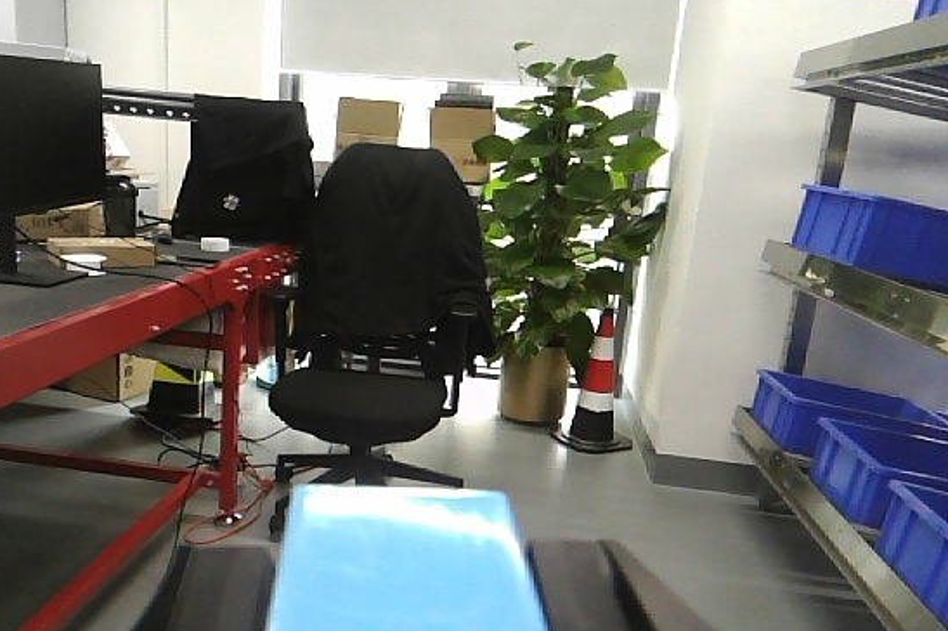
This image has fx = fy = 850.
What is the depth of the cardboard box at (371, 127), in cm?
312.6
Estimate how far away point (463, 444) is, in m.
3.08
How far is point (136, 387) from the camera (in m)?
3.25
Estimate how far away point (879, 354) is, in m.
2.58
